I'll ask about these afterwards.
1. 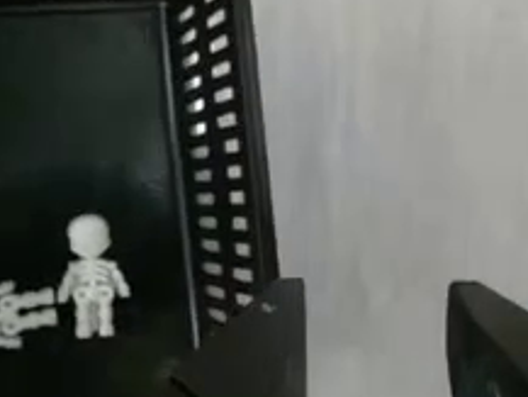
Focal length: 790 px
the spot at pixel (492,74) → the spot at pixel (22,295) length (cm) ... 17
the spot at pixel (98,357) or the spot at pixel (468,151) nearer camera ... spot at pixel (98,357)
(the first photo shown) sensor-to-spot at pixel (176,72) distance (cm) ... 24
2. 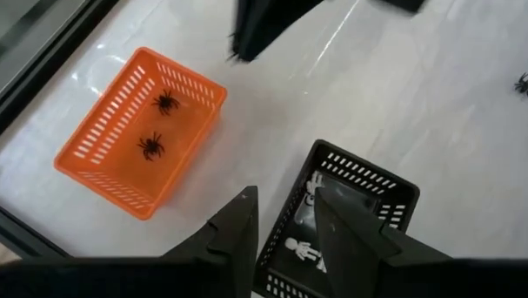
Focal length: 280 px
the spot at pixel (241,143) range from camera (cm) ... 33
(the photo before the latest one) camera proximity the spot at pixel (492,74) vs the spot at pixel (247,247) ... spot at pixel (247,247)
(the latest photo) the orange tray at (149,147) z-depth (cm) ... 33
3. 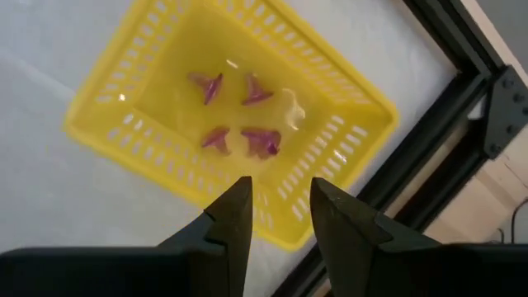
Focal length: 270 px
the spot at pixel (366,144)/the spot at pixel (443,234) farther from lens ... spot at pixel (443,234)
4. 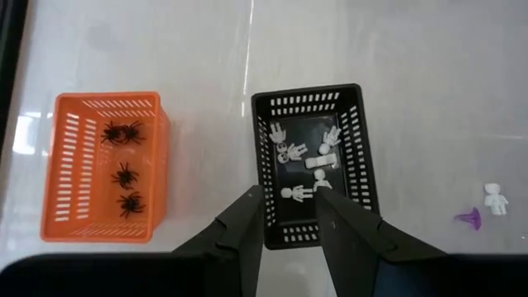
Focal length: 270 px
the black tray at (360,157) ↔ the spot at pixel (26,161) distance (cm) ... 40
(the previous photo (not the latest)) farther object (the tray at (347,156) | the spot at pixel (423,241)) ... tray at (347,156)
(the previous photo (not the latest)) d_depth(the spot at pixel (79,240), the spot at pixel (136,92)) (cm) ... 3
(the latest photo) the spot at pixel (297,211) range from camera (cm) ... 30
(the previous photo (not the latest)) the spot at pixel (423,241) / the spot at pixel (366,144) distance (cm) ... 11
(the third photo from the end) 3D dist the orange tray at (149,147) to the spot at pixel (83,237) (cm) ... 12
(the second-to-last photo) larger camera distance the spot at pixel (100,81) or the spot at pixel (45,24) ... spot at pixel (45,24)
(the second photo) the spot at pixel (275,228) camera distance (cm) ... 26
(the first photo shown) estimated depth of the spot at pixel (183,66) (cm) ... 23
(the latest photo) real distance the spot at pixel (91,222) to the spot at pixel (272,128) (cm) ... 24
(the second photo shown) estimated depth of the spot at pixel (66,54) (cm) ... 36
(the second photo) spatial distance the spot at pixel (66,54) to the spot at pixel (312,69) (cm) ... 32
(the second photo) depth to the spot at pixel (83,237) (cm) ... 31
